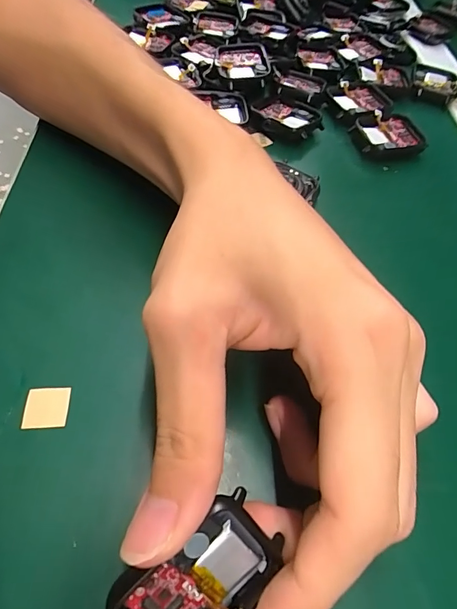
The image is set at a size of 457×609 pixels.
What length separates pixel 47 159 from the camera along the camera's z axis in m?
0.24

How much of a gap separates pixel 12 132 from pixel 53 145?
142.3 centimetres

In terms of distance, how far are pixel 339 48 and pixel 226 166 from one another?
0.28 metres

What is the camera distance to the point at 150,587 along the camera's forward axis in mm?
104

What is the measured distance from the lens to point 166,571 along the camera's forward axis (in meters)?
0.11

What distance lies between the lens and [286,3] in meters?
0.34

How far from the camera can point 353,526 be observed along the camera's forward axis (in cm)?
9.4

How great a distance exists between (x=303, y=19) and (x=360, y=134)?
17.3 cm

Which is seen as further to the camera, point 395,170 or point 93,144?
point 395,170

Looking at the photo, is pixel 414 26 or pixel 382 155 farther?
pixel 414 26

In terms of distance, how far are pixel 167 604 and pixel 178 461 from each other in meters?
0.04

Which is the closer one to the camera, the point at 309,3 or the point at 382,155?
the point at 382,155

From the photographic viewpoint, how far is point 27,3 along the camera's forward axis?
0.22m

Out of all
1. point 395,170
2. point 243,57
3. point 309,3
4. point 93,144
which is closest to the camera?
point 93,144

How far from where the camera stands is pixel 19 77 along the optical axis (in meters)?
0.22

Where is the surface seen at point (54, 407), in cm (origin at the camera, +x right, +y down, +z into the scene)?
(-6.6, 3.9, 14.8)

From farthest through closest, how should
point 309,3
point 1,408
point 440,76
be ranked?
point 309,3, point 440,76, point 1,408

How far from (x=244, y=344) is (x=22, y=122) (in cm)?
158.6

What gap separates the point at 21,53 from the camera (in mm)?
207

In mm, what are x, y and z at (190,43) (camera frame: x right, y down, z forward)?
(-30, -202, 304)

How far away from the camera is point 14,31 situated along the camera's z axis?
0.21 m

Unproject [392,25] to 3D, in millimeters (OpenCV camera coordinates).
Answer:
(153, -260, 366)

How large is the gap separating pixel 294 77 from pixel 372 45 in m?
0.10
